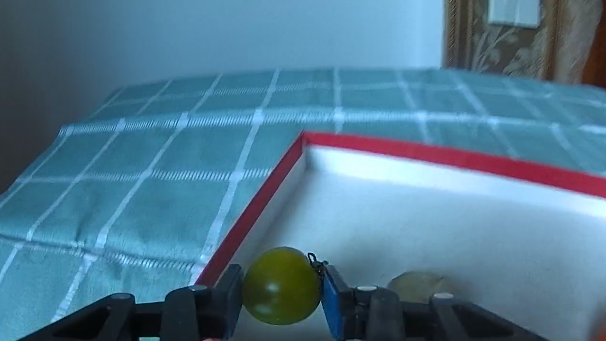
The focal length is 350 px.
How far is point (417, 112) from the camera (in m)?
0.378
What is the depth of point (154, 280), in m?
0.216
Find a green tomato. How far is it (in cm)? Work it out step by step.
Pixel: (282, 285)
Endpoints: (281, 247), (281, 324)
Span in pixels = 324 - 247 = 77 px
Physical span ≈ 3.0 cm
Depth = focal length × physical span / span in pixels = 350 × 3.0 / 77 = 13.6 cm
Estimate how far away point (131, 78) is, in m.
0.682
